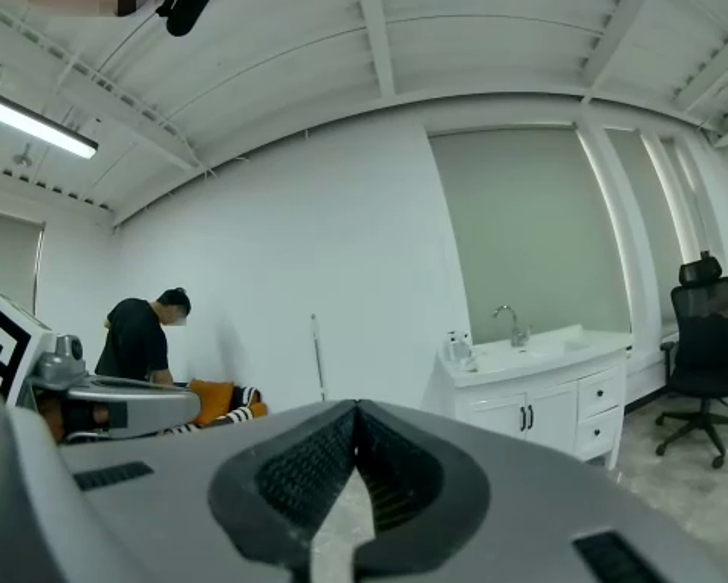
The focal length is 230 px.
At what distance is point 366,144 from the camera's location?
1618mm

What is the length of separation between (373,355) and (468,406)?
27.12 inches

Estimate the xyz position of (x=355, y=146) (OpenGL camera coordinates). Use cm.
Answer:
(-6.4, 113.7, -163.5)

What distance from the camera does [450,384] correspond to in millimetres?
1009

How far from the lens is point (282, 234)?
168.2 cm

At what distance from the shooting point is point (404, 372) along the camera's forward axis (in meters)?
1.42

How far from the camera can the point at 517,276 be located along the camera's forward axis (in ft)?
4.87

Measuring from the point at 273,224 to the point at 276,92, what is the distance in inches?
40.61

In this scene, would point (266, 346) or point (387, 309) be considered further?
point (266, 346)

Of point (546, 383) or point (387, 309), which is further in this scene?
point (387, 309)

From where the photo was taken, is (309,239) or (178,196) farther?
(178,196)

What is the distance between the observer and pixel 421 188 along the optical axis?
150.6 centimetres

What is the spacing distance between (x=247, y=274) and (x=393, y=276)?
114.2 cm

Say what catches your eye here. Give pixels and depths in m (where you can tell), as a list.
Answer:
- person (144, 337)
- vanity (542, 371): 0.831 m

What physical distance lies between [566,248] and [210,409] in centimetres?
294.1

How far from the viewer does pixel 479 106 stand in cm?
146.7

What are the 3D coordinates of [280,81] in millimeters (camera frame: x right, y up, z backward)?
(-600, 1520, -1279)

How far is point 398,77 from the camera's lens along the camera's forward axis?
1379mm
